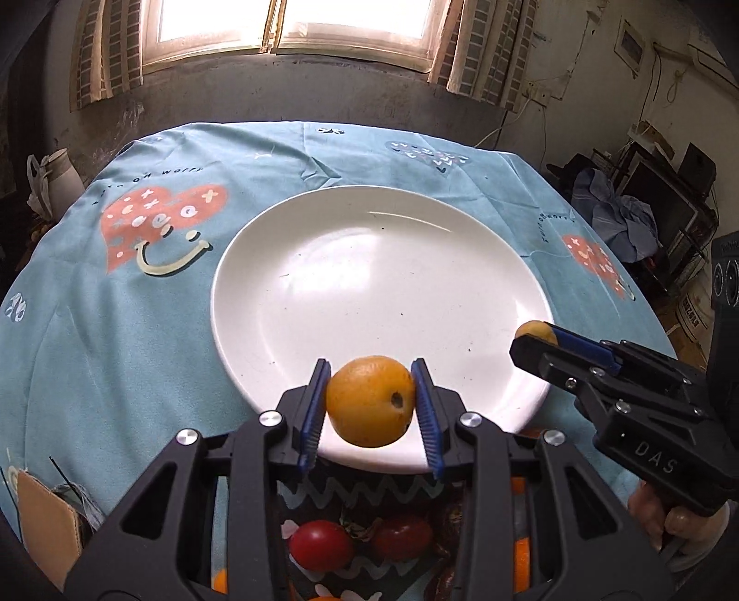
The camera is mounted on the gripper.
> which of the surface at column 286, row 86 and the surface at column 557, row 219 does the camera see from farther away
Reply in plain English.
The surface at column 286, row 86 is more distant.
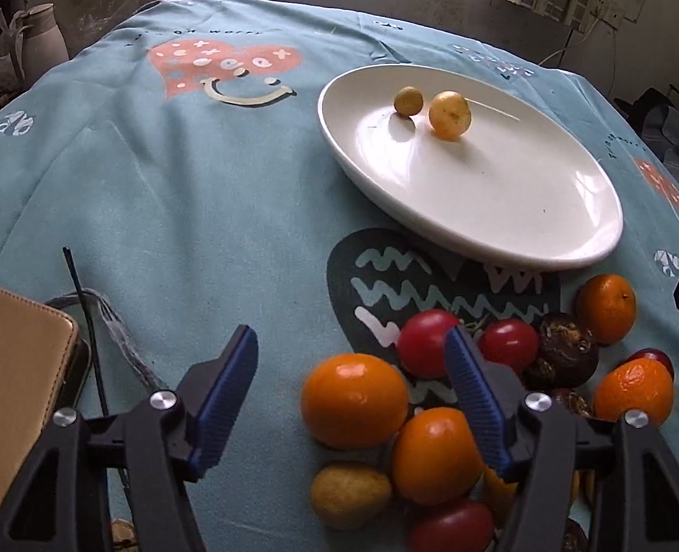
> which of the surface at column 290, row 149 and the surface at column 385, row 516 does the camera see from farther away
Reply in plain English.
The surface at column 290, row 149 is more distant.
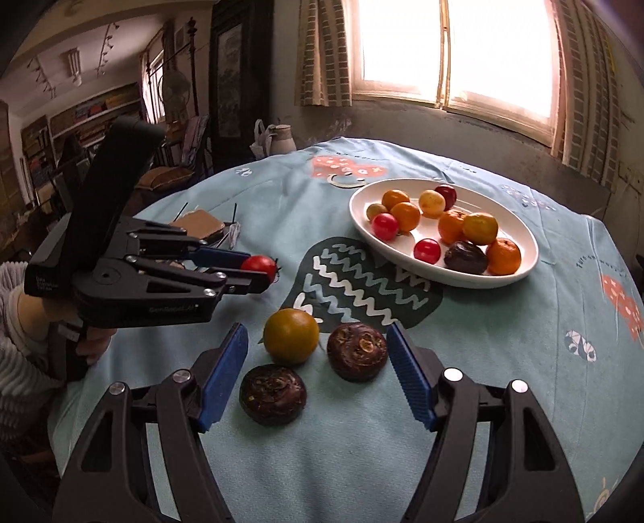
> which of the surface at column 474, row 89 and the surface at column 323, row 108 does the camera see from farther away
Reply in plain English.
The surface at column 323, row 108 is more distant.
